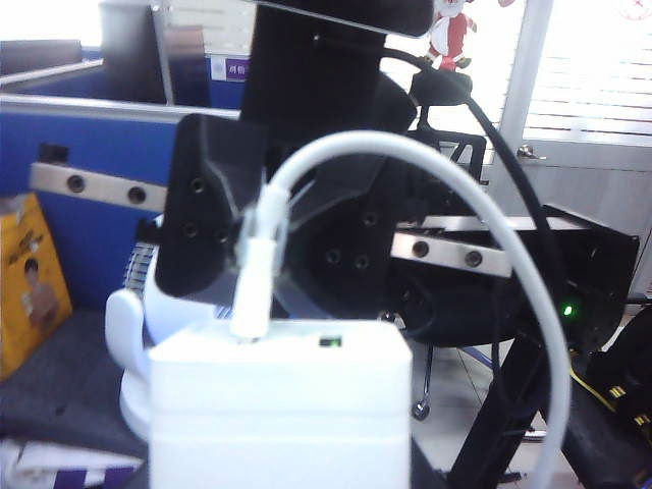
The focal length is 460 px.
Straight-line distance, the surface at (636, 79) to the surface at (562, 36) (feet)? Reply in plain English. The distance is about 1.2 feet.
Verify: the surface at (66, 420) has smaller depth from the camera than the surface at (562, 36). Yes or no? Yes
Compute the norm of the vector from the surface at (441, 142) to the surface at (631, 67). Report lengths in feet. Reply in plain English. They're about 2.7 feet apart.
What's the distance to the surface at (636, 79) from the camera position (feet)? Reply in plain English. I'd estimate 6.3 feet.
